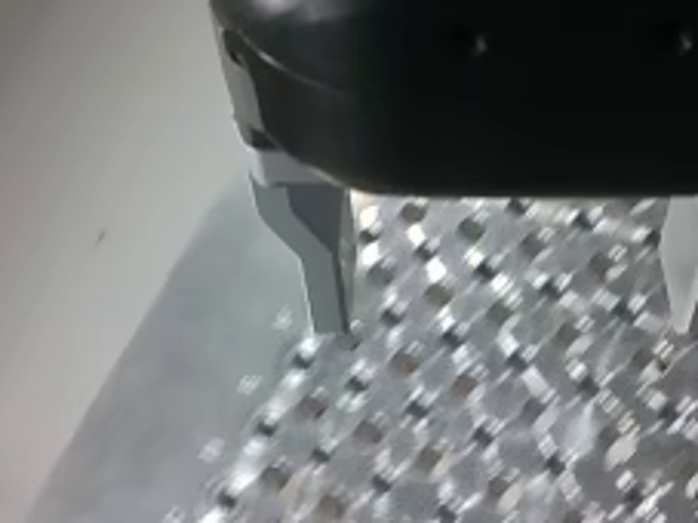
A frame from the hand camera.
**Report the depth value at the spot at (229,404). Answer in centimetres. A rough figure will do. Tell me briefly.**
Approximately 26 cm.

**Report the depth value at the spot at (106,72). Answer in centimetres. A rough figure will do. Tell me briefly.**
Approximately 147 cm.

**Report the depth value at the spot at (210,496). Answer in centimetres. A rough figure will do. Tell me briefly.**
Approximately 24 cm.

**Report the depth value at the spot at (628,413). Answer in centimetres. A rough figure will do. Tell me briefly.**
Approximately 20 cm.

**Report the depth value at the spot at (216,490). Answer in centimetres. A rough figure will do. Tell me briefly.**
Approximately 24 cm.

